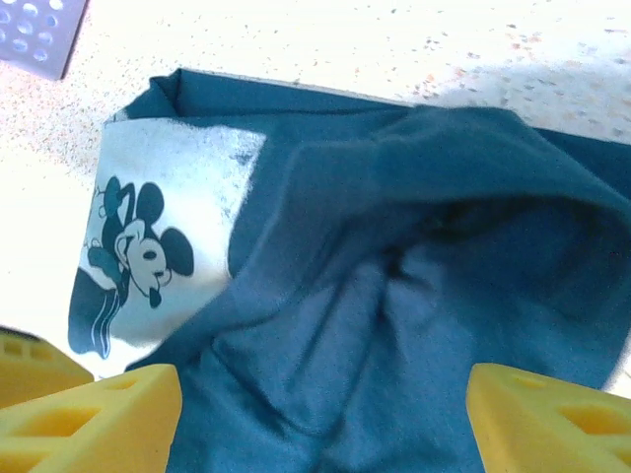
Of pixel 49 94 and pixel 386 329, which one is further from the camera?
pixel 49 94

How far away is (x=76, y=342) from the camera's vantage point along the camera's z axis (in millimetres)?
260

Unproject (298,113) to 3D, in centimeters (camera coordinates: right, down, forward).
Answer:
(-1.0, -6.6, 20.1)

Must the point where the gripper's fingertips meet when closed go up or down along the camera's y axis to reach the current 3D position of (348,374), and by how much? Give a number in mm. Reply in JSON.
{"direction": "down", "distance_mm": 21}

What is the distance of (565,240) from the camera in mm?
137

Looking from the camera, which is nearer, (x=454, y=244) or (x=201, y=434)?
(x=454, y=244)

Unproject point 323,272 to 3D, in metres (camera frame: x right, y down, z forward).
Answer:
(0.003, 0.012, 0.149)

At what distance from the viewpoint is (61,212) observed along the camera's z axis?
0.325 meters

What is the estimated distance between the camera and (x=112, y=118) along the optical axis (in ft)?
0.795

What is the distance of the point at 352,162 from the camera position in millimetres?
109

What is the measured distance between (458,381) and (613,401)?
7.7cm

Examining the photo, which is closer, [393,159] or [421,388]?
[393,159]

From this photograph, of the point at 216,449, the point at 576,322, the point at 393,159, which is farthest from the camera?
the point at 216,449

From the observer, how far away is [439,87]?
182 millimetres

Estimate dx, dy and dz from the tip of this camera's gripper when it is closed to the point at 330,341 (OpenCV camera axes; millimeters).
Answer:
(4, 7, 67)

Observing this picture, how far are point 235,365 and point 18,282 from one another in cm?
29.5

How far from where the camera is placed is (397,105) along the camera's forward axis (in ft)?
0.622

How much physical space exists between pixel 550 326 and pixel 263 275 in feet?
0.351

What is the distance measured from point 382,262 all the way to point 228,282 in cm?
8.1

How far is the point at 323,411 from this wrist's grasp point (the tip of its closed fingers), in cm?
7.5

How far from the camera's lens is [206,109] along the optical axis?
0.802 ft

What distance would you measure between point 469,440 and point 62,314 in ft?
1.030

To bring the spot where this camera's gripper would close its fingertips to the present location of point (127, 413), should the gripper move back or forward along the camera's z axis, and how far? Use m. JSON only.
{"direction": "back", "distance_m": 0.023}

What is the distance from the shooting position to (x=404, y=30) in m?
0.193

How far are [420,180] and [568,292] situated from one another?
0.079 metres

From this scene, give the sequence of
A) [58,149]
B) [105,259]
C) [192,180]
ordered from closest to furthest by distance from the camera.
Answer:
[192,180] → [105,259] → [58,149]

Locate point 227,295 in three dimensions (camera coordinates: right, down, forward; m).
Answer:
(-0.037, 0.023, 0.161)
